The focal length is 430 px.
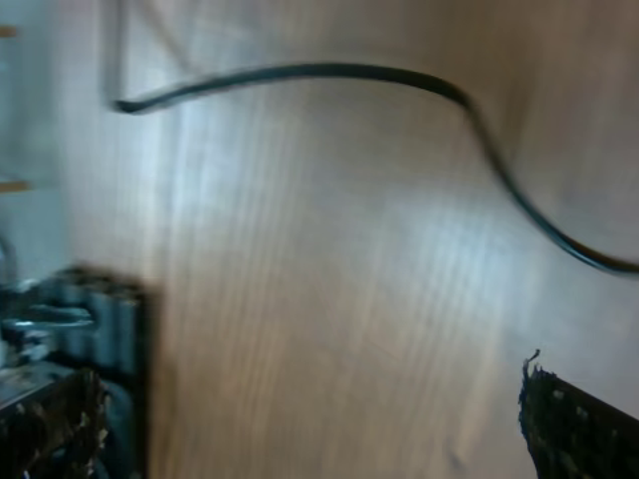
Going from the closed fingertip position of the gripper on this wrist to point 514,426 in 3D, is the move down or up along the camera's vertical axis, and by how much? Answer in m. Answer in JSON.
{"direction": "down", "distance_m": 0.067}

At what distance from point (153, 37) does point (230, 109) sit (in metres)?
0.052

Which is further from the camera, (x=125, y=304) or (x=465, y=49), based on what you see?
(x=125, y=304)

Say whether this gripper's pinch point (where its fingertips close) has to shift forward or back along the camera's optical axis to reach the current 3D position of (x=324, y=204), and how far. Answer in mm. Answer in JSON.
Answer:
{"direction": "forward", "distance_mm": 124}

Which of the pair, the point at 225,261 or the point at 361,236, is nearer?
the point at 361,236

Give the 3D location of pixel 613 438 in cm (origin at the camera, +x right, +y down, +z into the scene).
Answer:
(4.6, 3.1, 6.7)

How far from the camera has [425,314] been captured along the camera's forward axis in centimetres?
22.5

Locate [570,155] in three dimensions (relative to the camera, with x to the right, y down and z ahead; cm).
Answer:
(10.8, -3.6, 18.6)

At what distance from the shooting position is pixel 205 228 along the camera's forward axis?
240mm

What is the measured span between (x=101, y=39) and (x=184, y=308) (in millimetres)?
153

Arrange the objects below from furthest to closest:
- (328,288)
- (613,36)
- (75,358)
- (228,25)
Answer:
(75,358)
(328,288)
(228,25)
(613,36)

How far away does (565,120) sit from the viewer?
0.597 ft

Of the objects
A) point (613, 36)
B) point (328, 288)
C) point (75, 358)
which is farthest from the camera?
point (75, 358)

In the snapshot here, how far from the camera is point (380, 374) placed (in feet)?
0.798

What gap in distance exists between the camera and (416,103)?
0.636ft

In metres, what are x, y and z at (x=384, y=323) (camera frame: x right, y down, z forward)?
(0.035, 0.045, 0.232)

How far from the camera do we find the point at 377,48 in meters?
0.191

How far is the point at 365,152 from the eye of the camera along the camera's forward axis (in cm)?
20.6

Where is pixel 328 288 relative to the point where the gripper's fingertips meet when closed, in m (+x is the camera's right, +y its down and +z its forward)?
(0.006, -0.008, 0.138)

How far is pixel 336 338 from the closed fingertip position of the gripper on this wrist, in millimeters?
149

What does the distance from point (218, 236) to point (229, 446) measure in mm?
149

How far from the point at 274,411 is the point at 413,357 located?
0.097m

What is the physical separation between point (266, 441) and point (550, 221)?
0.699 feet

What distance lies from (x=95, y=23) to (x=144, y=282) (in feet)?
0.472

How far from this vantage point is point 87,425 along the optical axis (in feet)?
0.292

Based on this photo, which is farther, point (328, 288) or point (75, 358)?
point (75, 358)

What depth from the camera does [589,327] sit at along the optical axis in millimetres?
207
